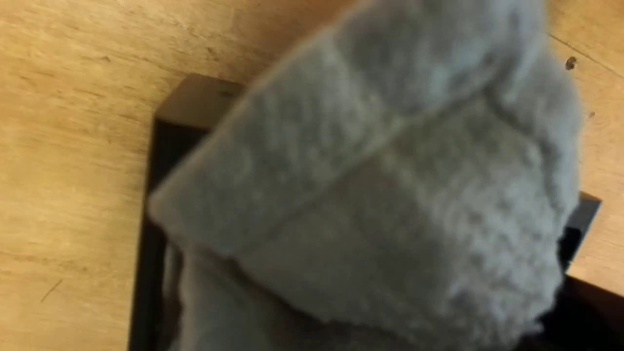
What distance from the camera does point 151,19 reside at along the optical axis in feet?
0.595

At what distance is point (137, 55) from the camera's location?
185 mm

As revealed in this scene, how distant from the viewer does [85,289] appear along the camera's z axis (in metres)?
0.219

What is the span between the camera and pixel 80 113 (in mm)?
187

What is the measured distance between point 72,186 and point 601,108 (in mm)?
366

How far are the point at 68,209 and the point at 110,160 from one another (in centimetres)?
3.8

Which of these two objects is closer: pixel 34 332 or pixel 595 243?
pixel 34 332

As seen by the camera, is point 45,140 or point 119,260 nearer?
point 45,140

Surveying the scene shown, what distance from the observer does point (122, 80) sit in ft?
0.614

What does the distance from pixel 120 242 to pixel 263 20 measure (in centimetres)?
15.4

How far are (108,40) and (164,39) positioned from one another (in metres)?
0.026

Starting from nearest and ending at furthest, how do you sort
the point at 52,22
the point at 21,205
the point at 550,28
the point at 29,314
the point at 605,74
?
1. the point at 52,22
2. the point at 21,205
3. the point at 29,314
4. the point at 550,28
5. the point at 605,74

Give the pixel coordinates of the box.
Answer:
[200,100]

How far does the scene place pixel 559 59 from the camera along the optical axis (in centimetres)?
24.4

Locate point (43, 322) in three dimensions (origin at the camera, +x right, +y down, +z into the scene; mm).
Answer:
(-165, 89, 219)

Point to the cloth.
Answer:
(380, 194)

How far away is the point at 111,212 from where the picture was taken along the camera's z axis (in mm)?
208

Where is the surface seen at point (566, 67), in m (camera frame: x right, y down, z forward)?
(0.178, -0.078, 0.253)

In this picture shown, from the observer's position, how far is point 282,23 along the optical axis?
19.7cm
